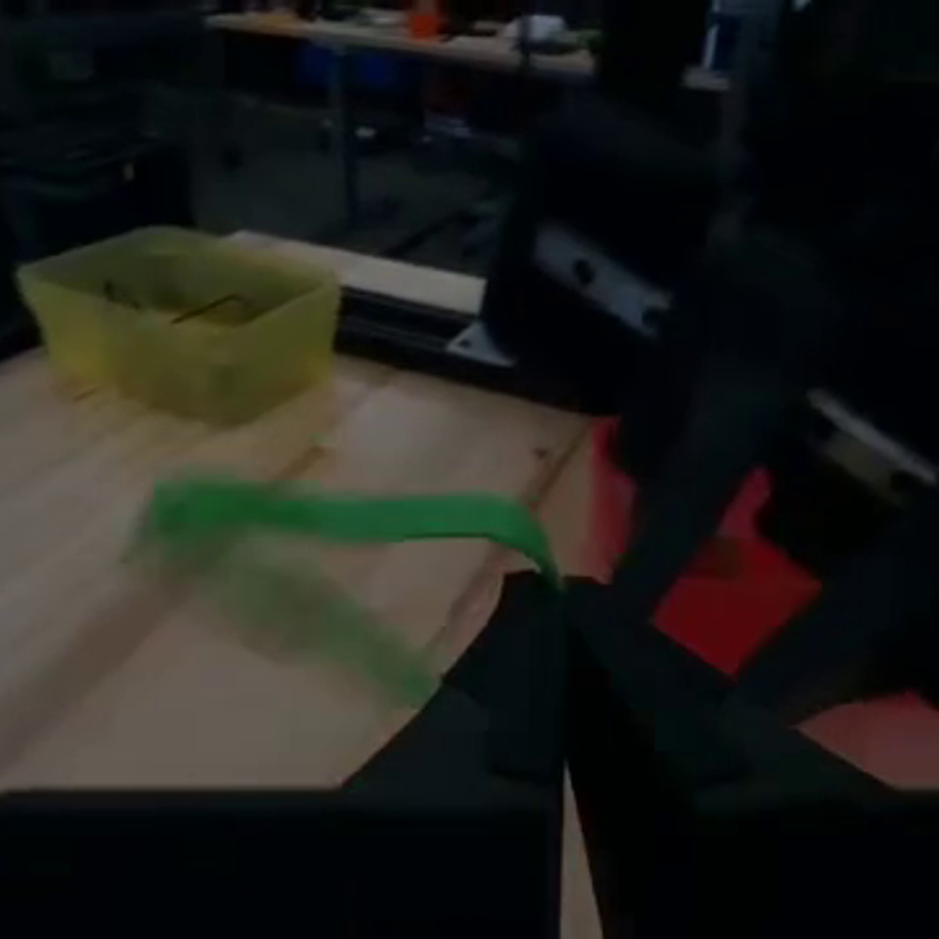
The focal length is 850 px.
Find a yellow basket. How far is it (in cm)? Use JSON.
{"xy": [155, 288], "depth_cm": 64.3}
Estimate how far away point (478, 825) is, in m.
0.035
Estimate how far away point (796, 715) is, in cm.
12.3
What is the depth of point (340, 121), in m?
3.283
